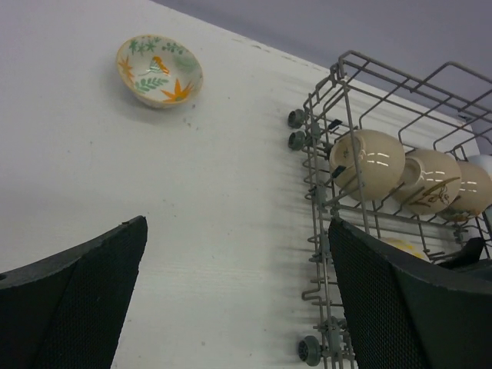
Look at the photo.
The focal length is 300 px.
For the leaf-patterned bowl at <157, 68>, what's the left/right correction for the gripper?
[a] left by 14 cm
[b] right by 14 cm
[a] left by 14 cm
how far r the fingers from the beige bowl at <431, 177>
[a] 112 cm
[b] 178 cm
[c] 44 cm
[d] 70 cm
[c] 44 cm
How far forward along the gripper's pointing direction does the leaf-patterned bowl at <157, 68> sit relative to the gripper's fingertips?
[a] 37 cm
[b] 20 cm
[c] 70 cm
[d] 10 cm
[a] 37 cm
